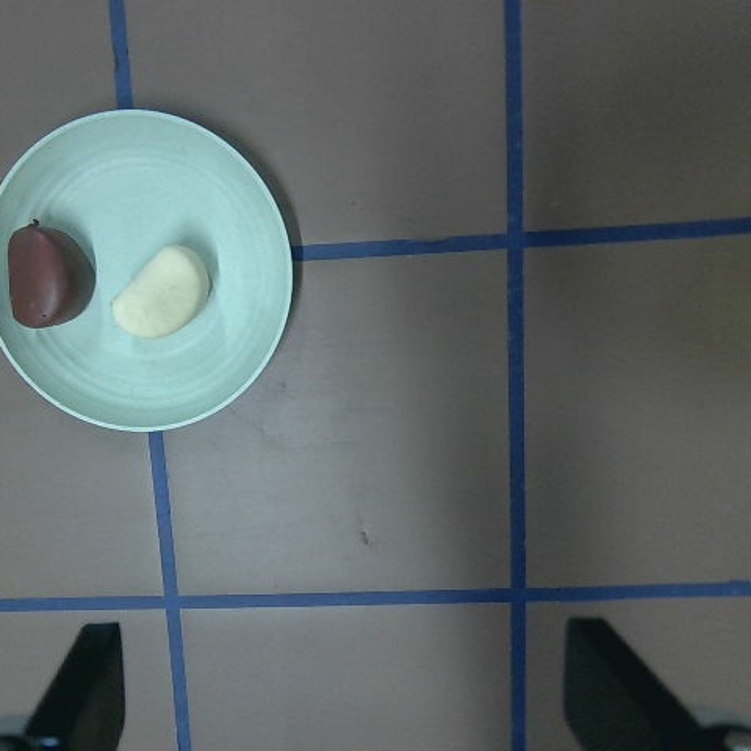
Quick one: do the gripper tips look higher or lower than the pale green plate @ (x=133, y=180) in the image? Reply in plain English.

In the image, the gripper tips appear lower than the pale green plate @ (x=133, y=180).

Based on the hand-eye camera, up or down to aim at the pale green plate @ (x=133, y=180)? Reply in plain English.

Looks like up.

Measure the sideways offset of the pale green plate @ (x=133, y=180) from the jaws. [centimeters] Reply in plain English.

10.9 centimetres to the left or so.

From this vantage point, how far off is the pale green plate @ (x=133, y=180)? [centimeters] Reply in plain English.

That's 46.8 centimetres.

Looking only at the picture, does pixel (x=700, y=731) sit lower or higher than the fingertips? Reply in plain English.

In the picture, pixel (x=700, y=731) appears lower than the fingertips.

